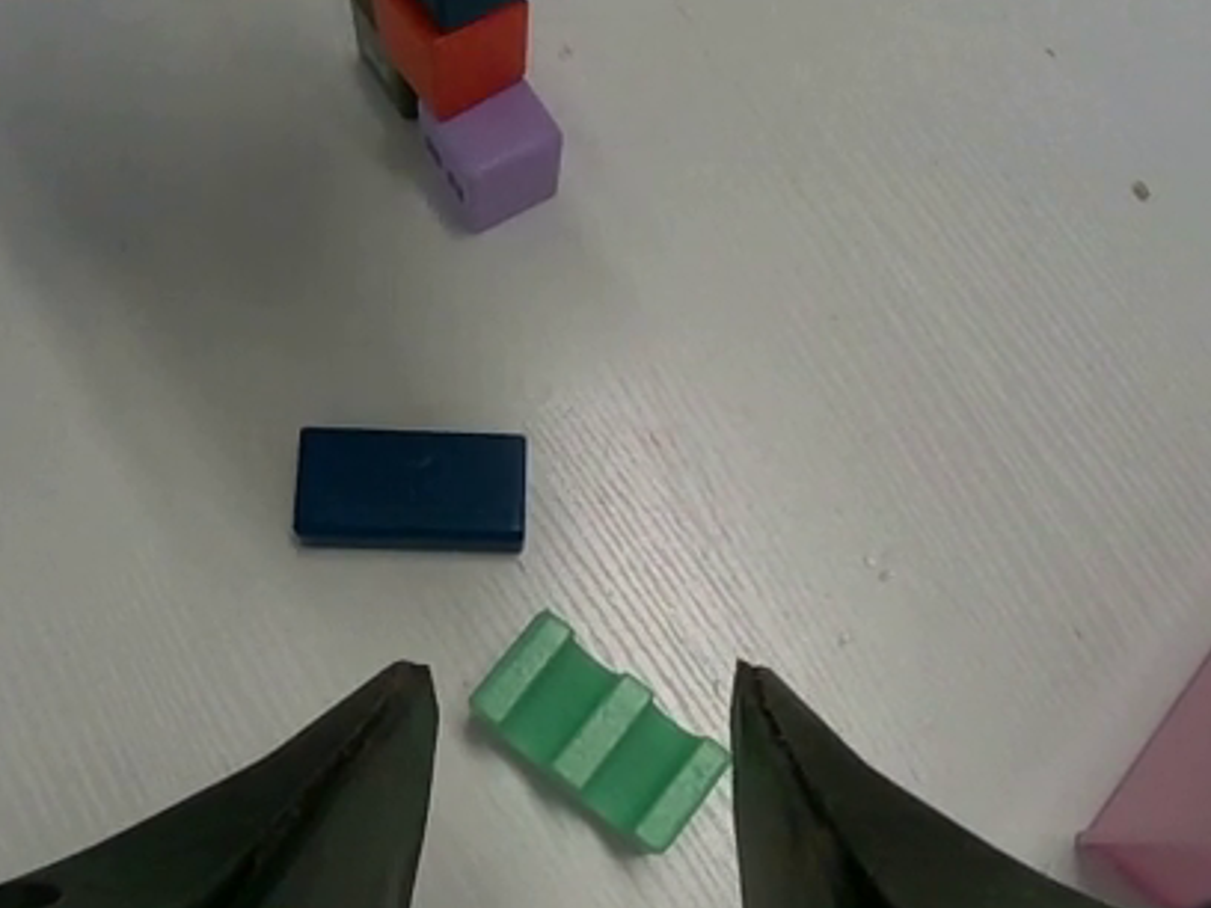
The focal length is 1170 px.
Q: Before the grasp: does the green notched block at pixel 586,725 fit within a 0.57 inches grip aperture? Write 1 for yes and 0 for no.
A: 0
Q: The green notched block at pixel 586,725 — real length? Report lengths in inches. Answer in a sentence.
A: At its longest, the green notched block at pixel 586,725 measures roughly 2 inches.
Q: Report the longest visible dimension of the blue block at pixel 375,488. Report lengths in inches. Answer in a sentence.
A: End to end, the blue block at pixel 375,488 spans about 2 inches.
Q: Tell me if the blue block at pixel 375,488 would slide into a 3 inches opening without touching the sides. Write 1 for yes and 0 for no.
A: 1
